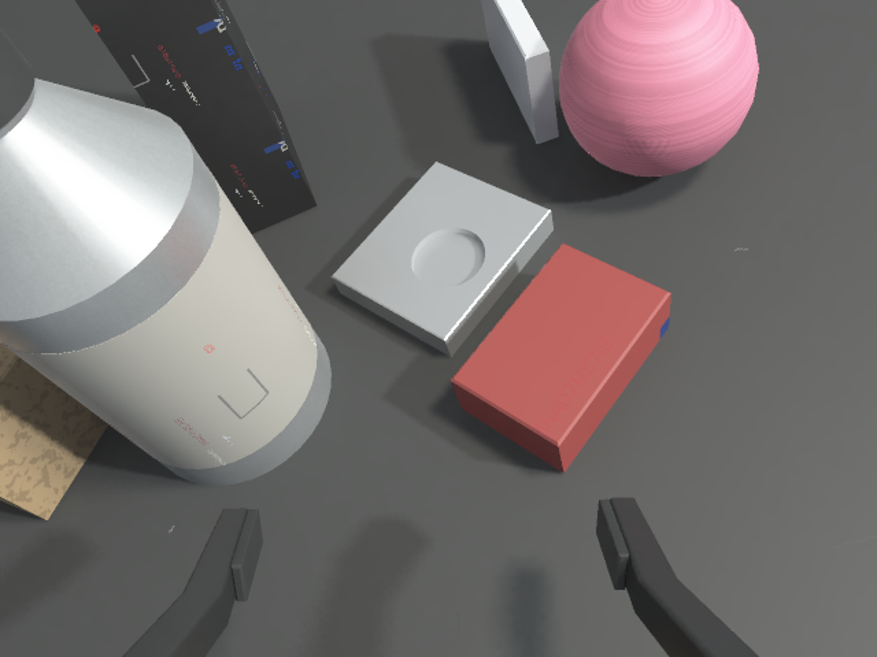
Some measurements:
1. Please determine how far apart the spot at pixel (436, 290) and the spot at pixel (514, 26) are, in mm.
104
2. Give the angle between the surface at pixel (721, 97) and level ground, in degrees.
70
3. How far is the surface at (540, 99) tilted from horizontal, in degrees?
90
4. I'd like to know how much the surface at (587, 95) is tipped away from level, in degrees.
65
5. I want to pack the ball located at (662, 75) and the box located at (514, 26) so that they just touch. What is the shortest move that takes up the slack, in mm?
4
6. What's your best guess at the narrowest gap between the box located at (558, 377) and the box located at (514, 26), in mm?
68
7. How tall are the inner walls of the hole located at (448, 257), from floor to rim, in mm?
3
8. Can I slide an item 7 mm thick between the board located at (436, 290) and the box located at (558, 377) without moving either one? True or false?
true
